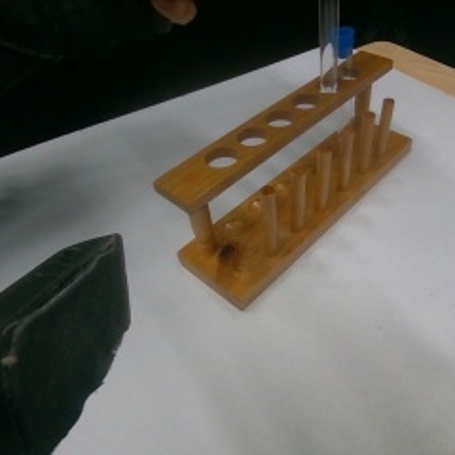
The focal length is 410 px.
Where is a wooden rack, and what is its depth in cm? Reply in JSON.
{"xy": [245, 247], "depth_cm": 30.9}
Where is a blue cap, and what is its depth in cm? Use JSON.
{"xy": [344, 36], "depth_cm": 31.7}
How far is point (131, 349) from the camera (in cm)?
26.9
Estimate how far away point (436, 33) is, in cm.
144.7
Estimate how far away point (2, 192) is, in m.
0.390
